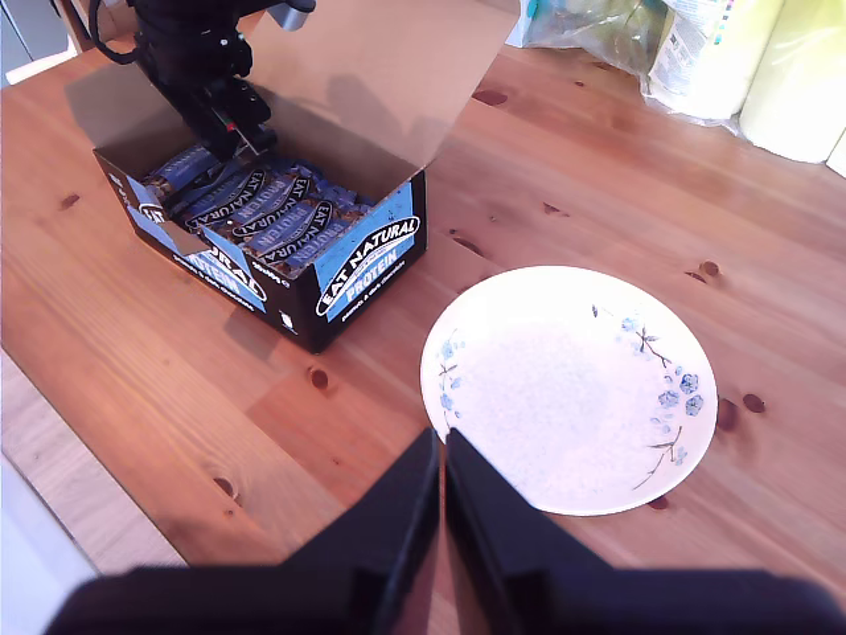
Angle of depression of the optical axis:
52 deg
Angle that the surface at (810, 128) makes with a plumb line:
1 deg
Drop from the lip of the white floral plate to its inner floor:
2.9 centimeters
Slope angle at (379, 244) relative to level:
88 deg
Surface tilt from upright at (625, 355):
80 deg
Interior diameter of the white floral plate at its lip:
17.6 centimeters
